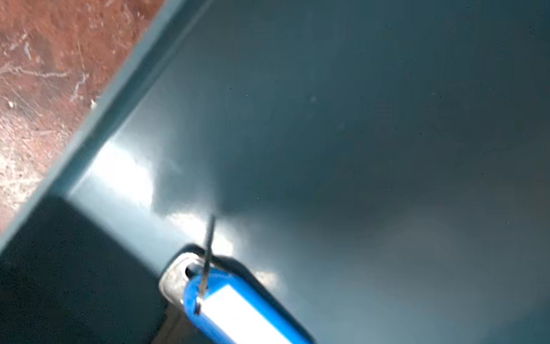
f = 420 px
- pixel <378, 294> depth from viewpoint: 14.0 cm.
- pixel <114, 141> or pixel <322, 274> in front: Pixel <114, 141>.
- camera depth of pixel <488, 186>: 13.0 cm.
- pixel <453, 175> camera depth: 12.8 cm.
